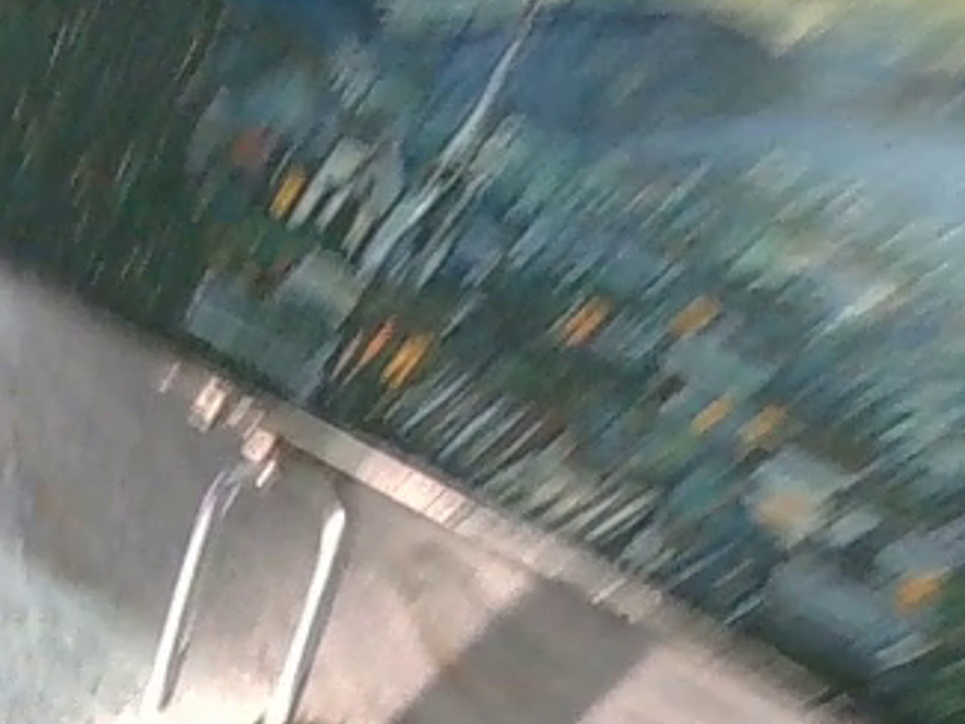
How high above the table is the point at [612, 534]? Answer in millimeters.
85 mm
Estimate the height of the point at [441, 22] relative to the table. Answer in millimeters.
86 mm
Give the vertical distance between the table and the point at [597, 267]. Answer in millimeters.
86 mm
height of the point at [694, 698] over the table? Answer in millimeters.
0 mm
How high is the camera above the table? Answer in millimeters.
215 mm
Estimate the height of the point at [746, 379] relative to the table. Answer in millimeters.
86 mm
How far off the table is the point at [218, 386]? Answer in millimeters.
83 mm
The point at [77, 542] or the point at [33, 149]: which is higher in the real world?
the point at [33, 149]
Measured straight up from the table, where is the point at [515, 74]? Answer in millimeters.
86 mm
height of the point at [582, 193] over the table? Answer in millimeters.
86 mm
